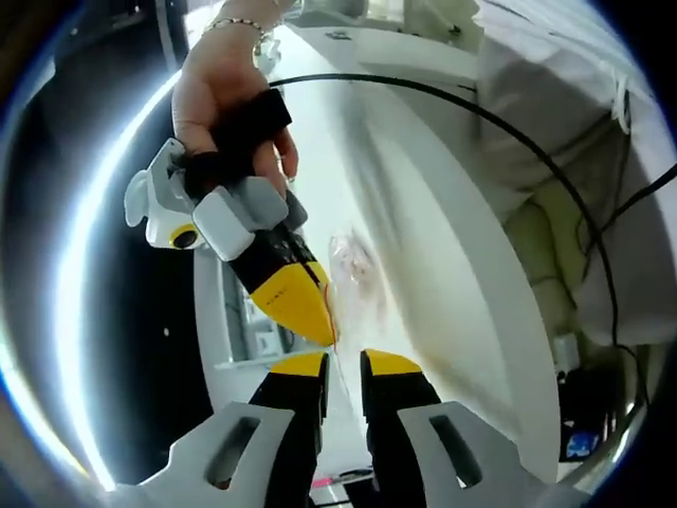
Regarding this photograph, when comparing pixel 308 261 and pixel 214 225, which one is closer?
pixel 214 225

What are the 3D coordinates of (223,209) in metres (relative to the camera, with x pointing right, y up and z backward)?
(-0.058, 0.022, -0.099)

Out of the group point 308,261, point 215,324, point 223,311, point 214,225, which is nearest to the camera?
point 214,225

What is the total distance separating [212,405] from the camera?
83.47 inches

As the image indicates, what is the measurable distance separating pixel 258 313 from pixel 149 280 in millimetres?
1454

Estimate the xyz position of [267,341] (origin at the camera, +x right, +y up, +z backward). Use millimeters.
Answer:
(-824, -973, -2247)

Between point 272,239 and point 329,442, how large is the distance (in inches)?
107.22

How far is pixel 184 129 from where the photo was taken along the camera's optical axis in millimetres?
104

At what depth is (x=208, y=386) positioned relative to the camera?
2248 millimetres

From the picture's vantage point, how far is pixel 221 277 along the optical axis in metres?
2.410

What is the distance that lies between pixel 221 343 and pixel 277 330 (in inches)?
42.61

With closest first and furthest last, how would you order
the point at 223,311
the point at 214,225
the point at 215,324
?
the point at 214,225 → the point at 223,311 → the point at 215,324

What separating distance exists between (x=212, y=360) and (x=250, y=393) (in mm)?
698

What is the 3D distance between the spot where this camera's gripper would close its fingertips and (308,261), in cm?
5.0

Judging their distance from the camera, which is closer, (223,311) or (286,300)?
(286,300)

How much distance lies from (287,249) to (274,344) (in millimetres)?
2441

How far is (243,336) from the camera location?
8.212 feet

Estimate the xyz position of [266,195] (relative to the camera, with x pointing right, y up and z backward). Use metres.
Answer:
(-0.044, 0.033, -0.122)

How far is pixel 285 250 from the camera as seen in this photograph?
121 mm

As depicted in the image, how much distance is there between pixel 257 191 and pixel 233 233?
0.108ft

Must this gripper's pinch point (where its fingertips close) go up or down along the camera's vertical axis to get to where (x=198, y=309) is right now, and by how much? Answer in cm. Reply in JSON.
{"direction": "down", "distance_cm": 78.5}

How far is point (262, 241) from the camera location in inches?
4.33

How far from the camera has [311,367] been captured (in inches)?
3.58

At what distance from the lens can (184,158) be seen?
0.349 feet

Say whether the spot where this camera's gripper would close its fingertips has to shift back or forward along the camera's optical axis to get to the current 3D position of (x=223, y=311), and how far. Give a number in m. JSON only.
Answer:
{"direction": "forward", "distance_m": 2.097}

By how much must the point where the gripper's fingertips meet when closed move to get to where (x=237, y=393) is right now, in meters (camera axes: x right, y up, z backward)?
(-1.352, -1.767, -2.144)

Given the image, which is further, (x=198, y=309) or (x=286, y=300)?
(x=198, y=309)
